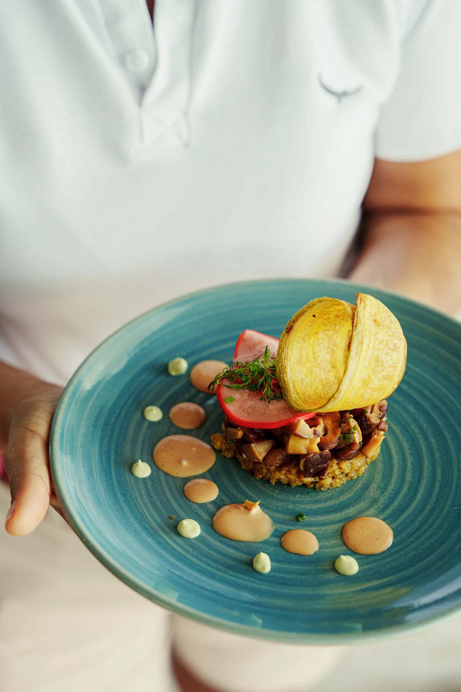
[request] What is the maximum extent of the small brown sauce dot at (183, 456)? (in mm) Answer in a sentence.
[reply] I'd say 34 millimeters.
[request] distance camera the small brown sauce dot at (183, 456)
(in mm) Answer in a sentence.
[reply] The depth is 505 millimeters.
[request] What gripper opening do I need for the fried potato chip at (340, 354)? (in mm) Tell me briefly.
[reply] Looks like 67 millimeters.
[request] Not the length, the width: how wide is the dill sprig? (in mm) Tell me briefly.
[reply] About 32 millimeters across.
[request] How much distance separates the camera from the dill sprig? (in mm) Answer in a sentence.
[reply] I'd estimate 501 millimeters.
[request] the plated food at (312, 393), width
(in mm) Tell me briefly.
[reply] About 94 millimeters.
